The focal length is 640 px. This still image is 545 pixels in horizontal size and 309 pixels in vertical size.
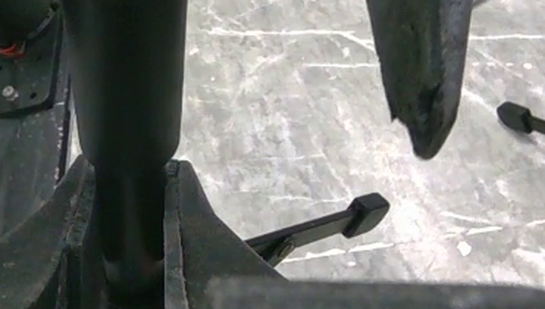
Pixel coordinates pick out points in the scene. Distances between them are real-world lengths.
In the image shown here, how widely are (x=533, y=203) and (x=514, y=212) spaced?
0.011m

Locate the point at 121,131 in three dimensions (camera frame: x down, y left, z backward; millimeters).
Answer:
(-4, 25, -102)

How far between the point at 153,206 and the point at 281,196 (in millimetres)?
313

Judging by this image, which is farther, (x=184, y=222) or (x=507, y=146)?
(x=507, y=146)

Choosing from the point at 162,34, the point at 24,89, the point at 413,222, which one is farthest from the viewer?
the point at 24,89

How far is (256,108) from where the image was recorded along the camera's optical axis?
0.458 meters

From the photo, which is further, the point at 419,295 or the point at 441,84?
the point at 441,84

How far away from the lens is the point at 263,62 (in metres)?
0.476

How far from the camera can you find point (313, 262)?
393 mm

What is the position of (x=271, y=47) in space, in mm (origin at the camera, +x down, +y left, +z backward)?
(-80, 3, -481)

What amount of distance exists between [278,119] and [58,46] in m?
0.219

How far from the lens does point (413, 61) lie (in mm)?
97

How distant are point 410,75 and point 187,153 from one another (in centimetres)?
36.3

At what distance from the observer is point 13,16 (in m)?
0.510

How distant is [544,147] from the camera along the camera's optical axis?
398 millimetres

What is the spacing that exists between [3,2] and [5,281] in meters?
0.486

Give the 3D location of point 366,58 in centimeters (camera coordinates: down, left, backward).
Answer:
(-6.8, -6.3, -45.7)

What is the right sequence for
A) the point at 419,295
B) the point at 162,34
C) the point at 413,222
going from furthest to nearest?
the point at 413,222 > the point at 162,34 > the point at 419,295

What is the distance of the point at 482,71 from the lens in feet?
1.417

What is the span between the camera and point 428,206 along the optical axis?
1.301 ft

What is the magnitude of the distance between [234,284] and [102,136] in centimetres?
7.3

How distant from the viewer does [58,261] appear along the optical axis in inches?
3.25
